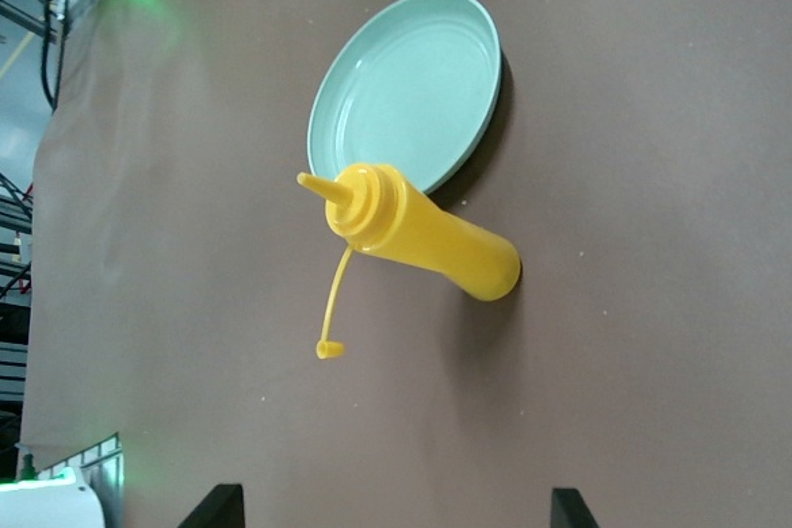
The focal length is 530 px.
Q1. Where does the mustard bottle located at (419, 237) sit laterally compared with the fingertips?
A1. right by 0.3 cm

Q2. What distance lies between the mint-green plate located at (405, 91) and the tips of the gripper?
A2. roughly 38.6 cm

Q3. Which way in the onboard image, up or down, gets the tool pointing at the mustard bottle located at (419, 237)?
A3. up

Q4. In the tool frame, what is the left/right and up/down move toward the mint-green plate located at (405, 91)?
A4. left by 1.4 cm, then up by 21.4 cm

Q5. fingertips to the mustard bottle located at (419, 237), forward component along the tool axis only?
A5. roughly 12.1 cm

